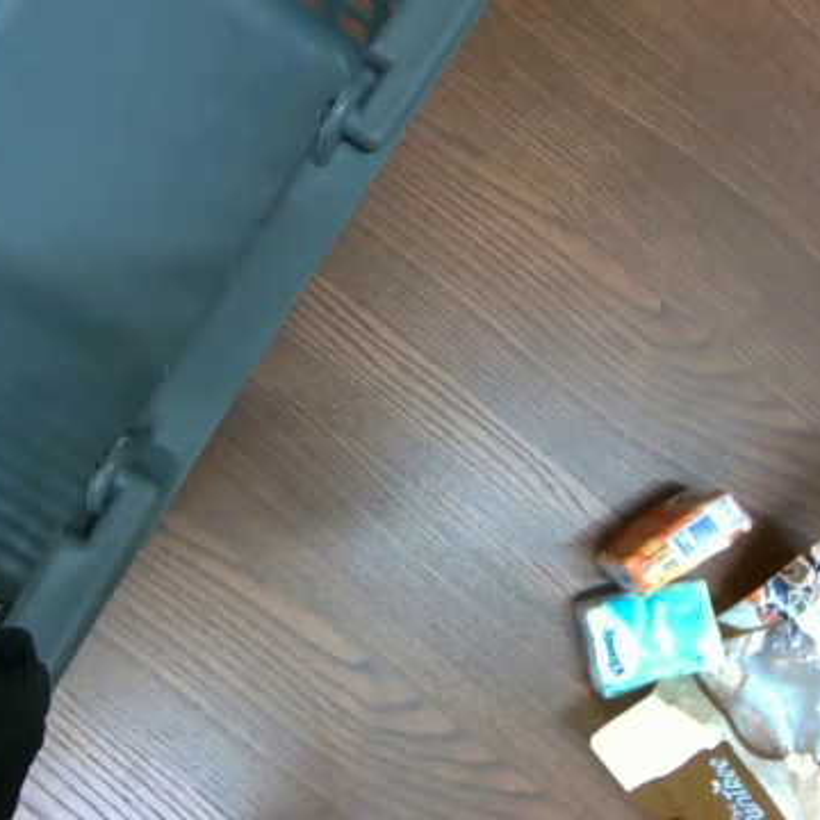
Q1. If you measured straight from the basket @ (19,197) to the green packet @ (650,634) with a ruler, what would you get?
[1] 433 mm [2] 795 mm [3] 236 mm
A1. 1

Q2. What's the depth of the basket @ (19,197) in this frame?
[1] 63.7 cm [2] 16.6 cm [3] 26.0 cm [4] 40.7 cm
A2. 4

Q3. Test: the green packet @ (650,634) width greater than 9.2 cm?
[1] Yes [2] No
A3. 2

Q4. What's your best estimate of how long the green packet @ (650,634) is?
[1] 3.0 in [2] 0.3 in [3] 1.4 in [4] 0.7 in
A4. 1

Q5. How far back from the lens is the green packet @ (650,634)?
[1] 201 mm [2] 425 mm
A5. 2

